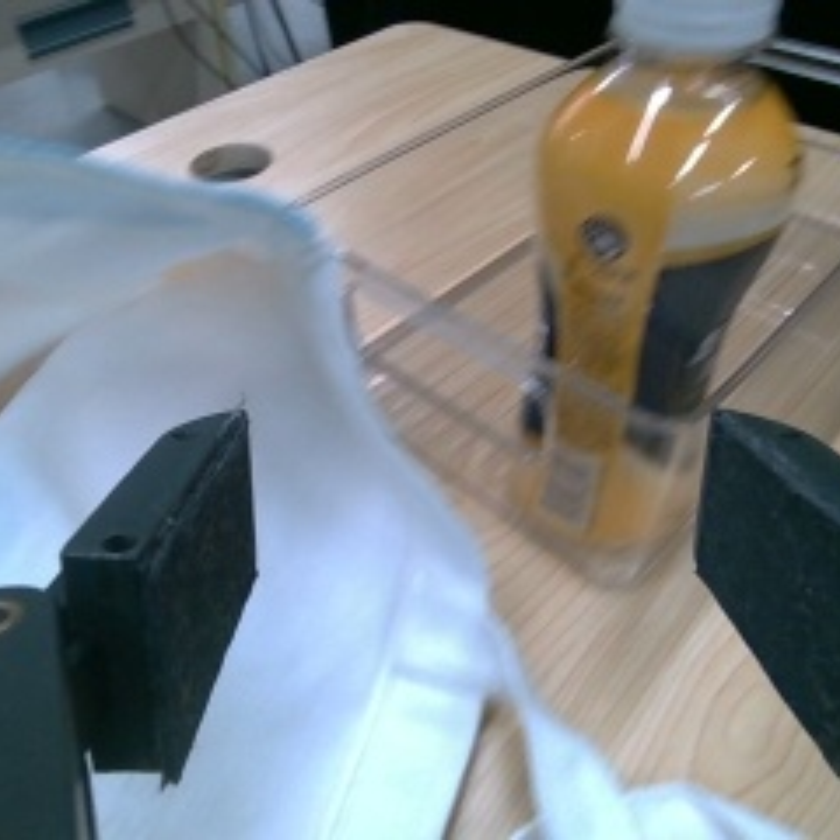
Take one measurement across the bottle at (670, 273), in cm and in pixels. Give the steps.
Real span ≈ 4.8 cm
Edges: (540, 265), (749, 278)
Apparent span = √((749 - 540)² + (278 - 265)²) = 209 px
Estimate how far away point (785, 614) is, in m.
0.08
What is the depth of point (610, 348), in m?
0.19
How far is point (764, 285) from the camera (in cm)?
34.8
